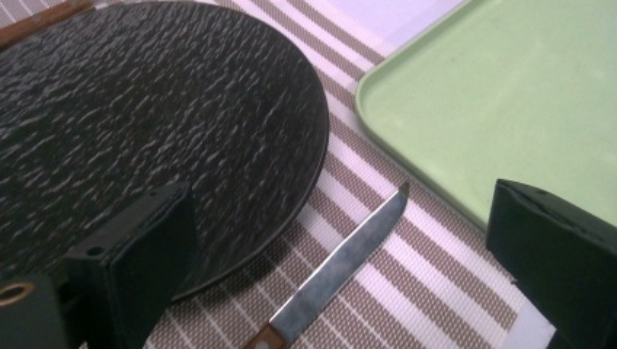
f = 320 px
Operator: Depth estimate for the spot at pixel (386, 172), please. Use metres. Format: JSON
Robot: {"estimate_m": 0.19}
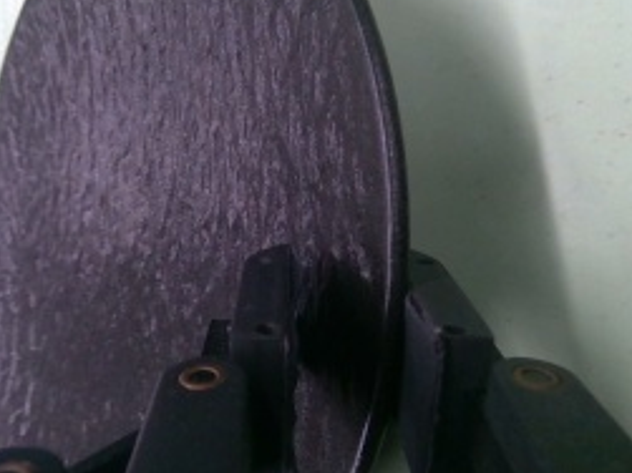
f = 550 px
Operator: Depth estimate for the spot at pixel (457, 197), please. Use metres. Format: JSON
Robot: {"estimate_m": 0.12}
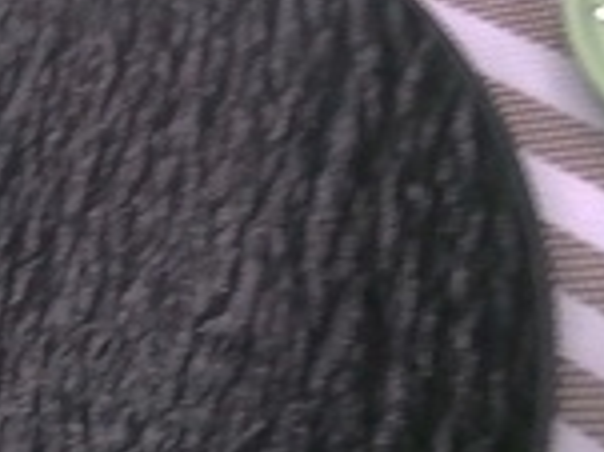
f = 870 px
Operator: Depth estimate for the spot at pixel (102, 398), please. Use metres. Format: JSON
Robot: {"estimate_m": 0.19}
